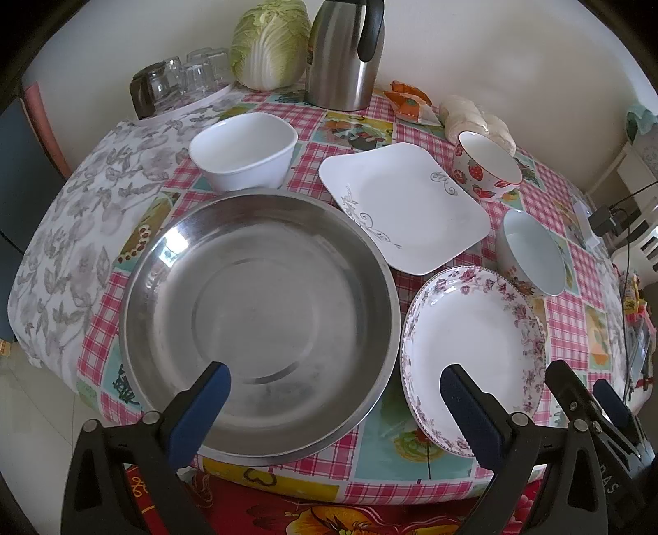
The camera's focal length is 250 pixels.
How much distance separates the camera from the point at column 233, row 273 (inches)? 8.6
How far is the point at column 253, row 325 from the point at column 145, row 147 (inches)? 14.9
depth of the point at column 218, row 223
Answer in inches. 8.8
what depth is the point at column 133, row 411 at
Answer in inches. 5.9
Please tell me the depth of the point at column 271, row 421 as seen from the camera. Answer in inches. 6.7
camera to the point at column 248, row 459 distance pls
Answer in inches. 5.2
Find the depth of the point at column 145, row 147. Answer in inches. 11.3
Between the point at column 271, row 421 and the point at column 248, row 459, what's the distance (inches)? 1.6
